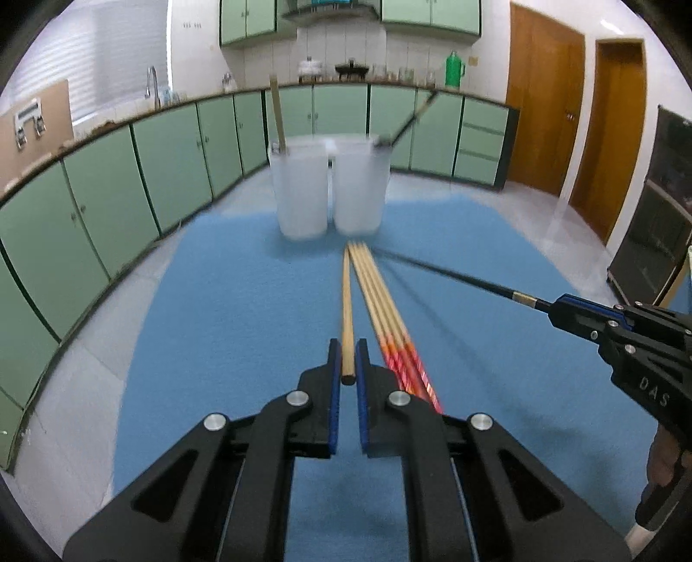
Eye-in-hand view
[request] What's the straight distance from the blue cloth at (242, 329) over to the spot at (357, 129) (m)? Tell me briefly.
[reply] The distance separating the blue cloth at (242, 329) and the spot at (357, 129) is roughly 2.126 m.
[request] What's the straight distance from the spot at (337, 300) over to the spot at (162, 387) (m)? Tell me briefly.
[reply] The distance separating the spot at (337, 300) and the spot at (162, 387) is roughly 0.193 m.
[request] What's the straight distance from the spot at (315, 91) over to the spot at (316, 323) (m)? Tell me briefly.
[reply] The distance separating the spot at (315, 91) and the spot at (316, 323) is roughly 2.208 m.
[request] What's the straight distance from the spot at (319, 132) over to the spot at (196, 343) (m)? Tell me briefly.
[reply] The distance separating the spot at (319, 132) and the spot at (196, 343) is roughly 2.223 m.
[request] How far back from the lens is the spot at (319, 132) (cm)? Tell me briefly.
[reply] The depth of the spot at (319, 132) is 199.3 cm.
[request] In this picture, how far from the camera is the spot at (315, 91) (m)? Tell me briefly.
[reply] In camera coordinates, the spot at (315, 91) has a depth of 1.747 m.
